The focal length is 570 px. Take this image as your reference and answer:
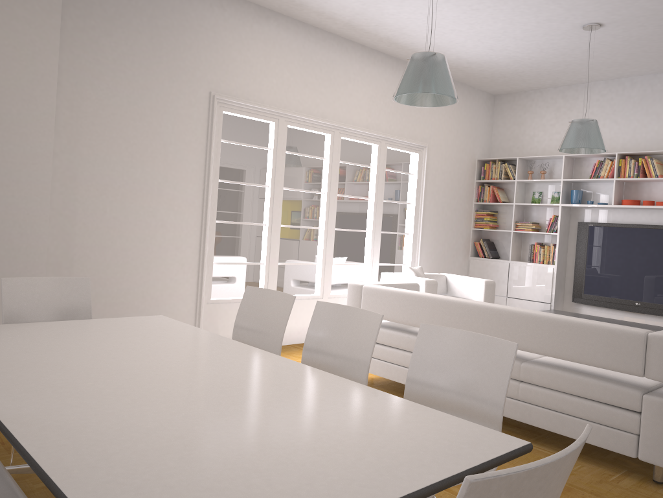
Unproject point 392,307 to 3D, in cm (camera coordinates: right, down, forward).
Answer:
(49, 57, 464)

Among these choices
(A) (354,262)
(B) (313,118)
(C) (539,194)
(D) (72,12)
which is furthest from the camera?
(C) (539,194)

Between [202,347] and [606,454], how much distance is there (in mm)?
2701

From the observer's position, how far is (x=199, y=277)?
5.49 m

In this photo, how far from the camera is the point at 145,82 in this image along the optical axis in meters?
5.03

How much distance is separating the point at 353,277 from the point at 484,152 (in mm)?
3205

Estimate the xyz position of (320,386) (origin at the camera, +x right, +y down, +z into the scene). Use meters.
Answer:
(-0.04, 0.56, 2.17)

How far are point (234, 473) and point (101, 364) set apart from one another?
113 centimetres

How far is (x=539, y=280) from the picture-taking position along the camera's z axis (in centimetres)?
776

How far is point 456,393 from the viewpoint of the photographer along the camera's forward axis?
2357 millimetres

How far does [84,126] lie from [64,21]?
32.3 inches

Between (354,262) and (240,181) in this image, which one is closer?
(240,181)

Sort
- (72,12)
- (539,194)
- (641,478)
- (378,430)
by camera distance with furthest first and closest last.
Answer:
(539,194), (72,12), (641,478), (378,430)

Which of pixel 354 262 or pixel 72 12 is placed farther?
pixel 354 262

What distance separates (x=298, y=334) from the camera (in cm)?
640

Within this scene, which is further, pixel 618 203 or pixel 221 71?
pixel 618 203

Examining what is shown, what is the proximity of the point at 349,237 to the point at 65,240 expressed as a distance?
10.8 feet

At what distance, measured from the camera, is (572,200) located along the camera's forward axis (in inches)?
298

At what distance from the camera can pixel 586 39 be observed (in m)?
6.11

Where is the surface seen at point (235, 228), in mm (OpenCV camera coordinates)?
(-967, -85, 5814)

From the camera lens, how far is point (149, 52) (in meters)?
5.04

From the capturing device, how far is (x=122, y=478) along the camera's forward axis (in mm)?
1308

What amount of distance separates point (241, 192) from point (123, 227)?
1.29m
